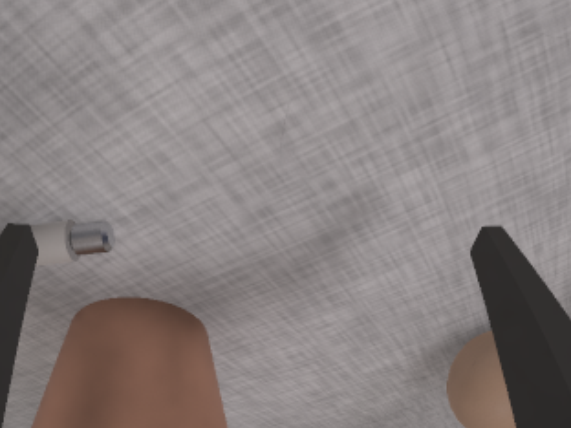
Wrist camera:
Length of the straight line joining pixel (220,165) and the ball @ (480,390)? Report lengths in millimetres. A rough figure will do.
Roughly 163mm in a straight line.
From this vantage point, how far off is the plug @ (53,242)? Report lengths in millimetres. A rough figure will do.
It's 159mm away.
How long would a straight line from pixel (21,72) to the cup @ (132,419) be? Report lengths in millimetres. A rough figure will do.
It's about 116mm.
Let me know whether the cup @ (132,419) is farther from the camera than 300mm. Answer yes or no.
No
i need the depth for the ball @ (480,390)
Report lengths in millimetres. A rough figure will do.
Looks like 225mm.
Checking: how far is pixel (21,72) from my camera right now? Report lengths in millimetres. A rough figure will do.
Roughly 126mm.
Identify whichever of pixel (227,19) and pixel (227,388) lies farther from the camera.
Pixel (227,388) is more distant.
how far away is pixel (220,165) from the camera in this shot
Report lengths in millimetres. A rough figure will do.
I'd say 159mm.
